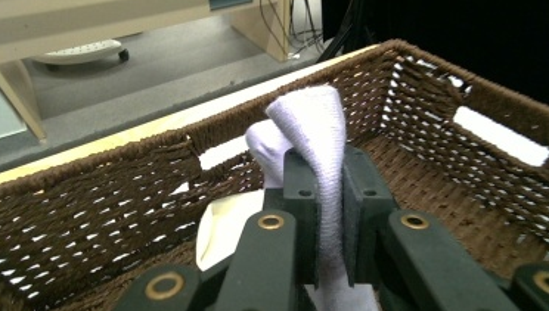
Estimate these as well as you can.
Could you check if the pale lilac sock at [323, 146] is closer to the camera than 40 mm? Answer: no
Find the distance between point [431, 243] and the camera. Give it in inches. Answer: 2.4 in
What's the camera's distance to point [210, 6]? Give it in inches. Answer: 54.9 in
